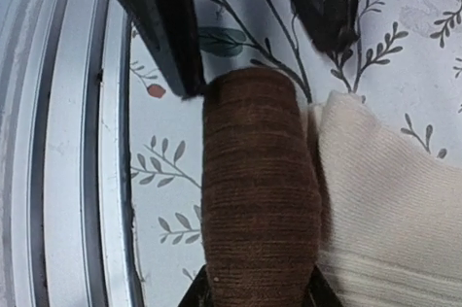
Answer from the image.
Are my finger tips less than 0.8 in off from the brown fabric seen at [260, 203]? (Y/N)
Answer: N
